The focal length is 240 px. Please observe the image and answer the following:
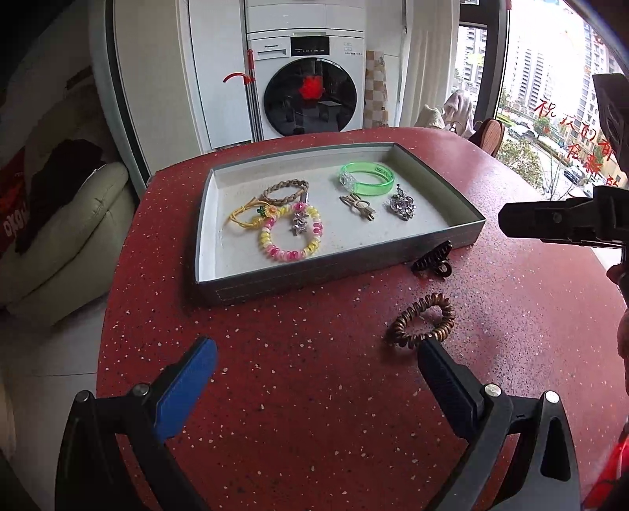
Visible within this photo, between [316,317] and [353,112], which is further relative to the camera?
[353,112]

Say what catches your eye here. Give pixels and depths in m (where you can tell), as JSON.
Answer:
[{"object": "brown coil hair tie", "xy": [423, 320]}, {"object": "red table", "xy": [275, 393], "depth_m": 0.151}, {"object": "tray", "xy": [334, 263], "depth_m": 0.192}]

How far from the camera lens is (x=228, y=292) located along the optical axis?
0.600 feet

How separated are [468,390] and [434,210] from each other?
25.6 centimetres

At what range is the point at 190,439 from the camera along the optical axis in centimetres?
12.5

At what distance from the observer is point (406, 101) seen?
1.038 m

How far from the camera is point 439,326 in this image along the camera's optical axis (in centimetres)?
17.0

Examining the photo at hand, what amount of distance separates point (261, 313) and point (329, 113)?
126.9 centimetres

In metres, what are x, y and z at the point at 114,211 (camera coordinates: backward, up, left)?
(-0.645, 0.213, 0.745)

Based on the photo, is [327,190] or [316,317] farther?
[327,190]

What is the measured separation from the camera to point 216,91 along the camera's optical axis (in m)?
0.869

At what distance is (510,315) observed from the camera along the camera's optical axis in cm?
17.9

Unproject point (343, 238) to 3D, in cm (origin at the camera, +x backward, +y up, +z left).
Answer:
(-24.1, 3.1, -2.7)

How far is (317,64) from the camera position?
0.879 metres

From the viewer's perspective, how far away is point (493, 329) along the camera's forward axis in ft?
0.561

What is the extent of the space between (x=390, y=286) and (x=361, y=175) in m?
0.192

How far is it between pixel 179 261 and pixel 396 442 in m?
0.263

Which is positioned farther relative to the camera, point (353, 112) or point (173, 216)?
point (353, 112)
